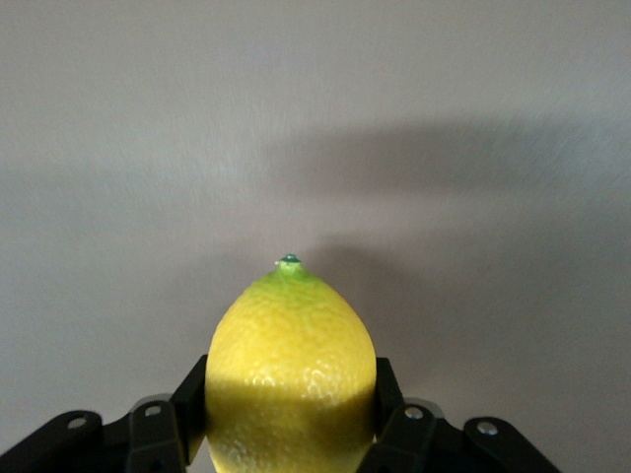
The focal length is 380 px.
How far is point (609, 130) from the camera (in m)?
0.165
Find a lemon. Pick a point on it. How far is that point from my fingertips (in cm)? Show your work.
Where the fingertips would meet: pixel (294, 385), depth: about 16.4 cm
Lemon: pixel (292, 371), depth: about 11.4 cm
Ahead = object depth - fingertip depth = 11.4 - 16.4 = -5.0 cm
Right of the fingertips: about 0.2 cm
Down from the fingertips: about -2.3 cm
Straight-line distance = sqrt(ahead^2 + right^2 + down^2) = sqrt((-5.0)^2 + 0.2^2 + (-2.3)^2) = 5.5 cm
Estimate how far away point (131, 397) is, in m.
0.207
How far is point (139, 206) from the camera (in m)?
0.184
